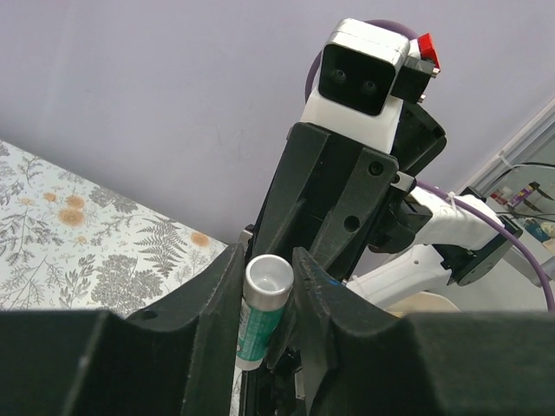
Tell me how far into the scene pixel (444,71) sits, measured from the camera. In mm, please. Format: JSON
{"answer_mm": 593}
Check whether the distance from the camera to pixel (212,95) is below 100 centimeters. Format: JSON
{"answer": true}
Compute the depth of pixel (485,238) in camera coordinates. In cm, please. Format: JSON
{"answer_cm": 44.2}
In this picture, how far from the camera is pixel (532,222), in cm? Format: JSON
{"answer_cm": 237.5}
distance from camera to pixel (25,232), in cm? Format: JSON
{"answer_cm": 50.4}
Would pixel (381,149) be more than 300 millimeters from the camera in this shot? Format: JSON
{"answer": false}
